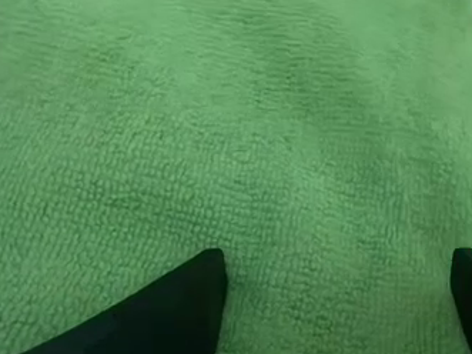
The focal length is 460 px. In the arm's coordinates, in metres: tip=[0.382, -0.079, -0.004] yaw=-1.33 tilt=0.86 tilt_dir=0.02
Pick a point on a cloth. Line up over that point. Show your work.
Cloth: at (338, 273)
Spot straight below the gripper: (335, 271)
Offset right in the picture ≈ 0.000 m
Offset up in the picture ≈ -0.001 m
Picture right, in the arm's axes = (cos(yaw), sin(yaw)) = (cos(-1.33), sin(-1.33)) = (0.238, -0.971)
Picture up, in the arm's axes = (-sin(yaw), cos(yaw)) = (0.971, 0.238)
Move = offset right × picture right + offset up × picture up = 0.000 × (0.238, -0.971) + (-0.001) × (0.971, 0.238) = (-0.001, 0.000) m
Target = tip + move = (0.382, -0.079) + (-0.001, 0.000) = (0.381, -0.079) m
Distance to move = √((-0.001)² + 0.000²) = 0.001 m
Already lined up (within 0.02 m)? 0.001 < 0.02, so yes
